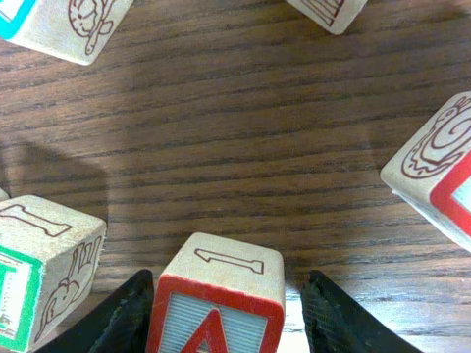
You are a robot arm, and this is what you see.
In a horizontally flipped copy of this photo, is the cube at (462, 171) to the right or left of the block at (218, 313)? left
If the block at (218, 313) were mistakenly moved to exactly where the cube at (462, 171) is, would it shift to the left or right? right
